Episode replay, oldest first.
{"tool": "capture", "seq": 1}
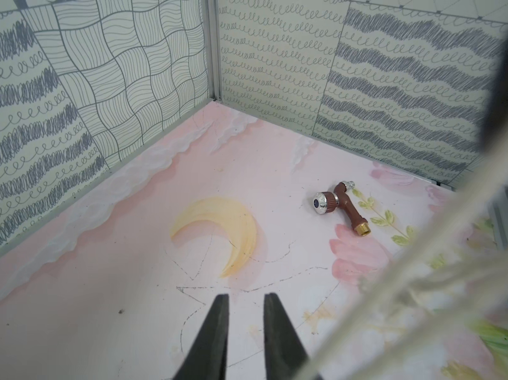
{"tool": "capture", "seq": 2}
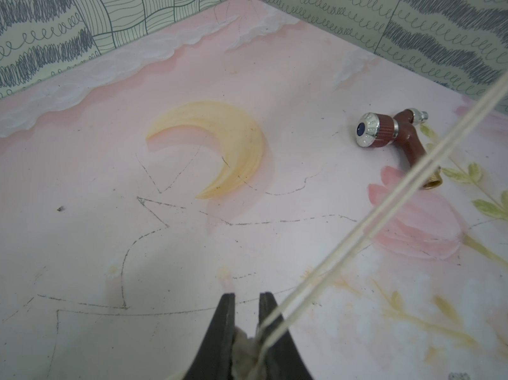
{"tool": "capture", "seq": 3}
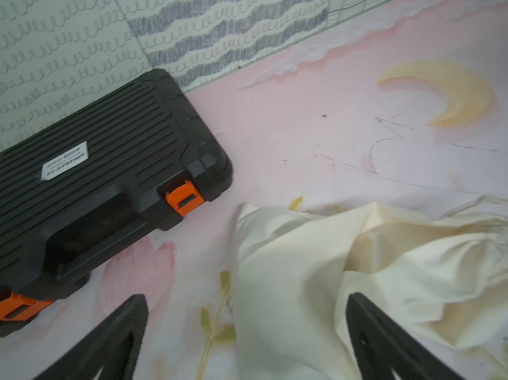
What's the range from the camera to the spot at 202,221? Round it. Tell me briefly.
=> 12 inches, roughly.
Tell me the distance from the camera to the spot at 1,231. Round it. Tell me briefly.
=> Close to 10 inches.
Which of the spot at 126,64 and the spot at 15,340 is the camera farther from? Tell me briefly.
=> The spot at 126,64 is the more distant one.
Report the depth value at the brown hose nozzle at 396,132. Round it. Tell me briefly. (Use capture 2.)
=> Maybe 10 inches.
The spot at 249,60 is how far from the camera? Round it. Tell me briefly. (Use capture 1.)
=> 24 inches from the camera.
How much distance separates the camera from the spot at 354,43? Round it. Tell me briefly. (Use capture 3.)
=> It's 17 inches away.
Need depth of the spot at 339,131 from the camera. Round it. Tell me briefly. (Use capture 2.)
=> Close to 12 inches.
